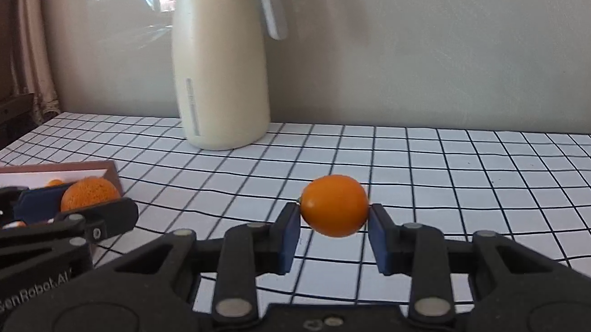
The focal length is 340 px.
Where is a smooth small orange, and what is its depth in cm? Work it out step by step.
Pixel: (333, 203)
Edges: (334, 174), (334, 237)
Apparent size = 237 - 174 = 63 px
Real size ~ 2.6 cm
Depth = focal length * real size / apparent size = 340 * 2.6 / 63 = 14.0 cm
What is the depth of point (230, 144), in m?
0.445
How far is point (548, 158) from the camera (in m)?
0.402
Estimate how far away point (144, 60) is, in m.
0.570
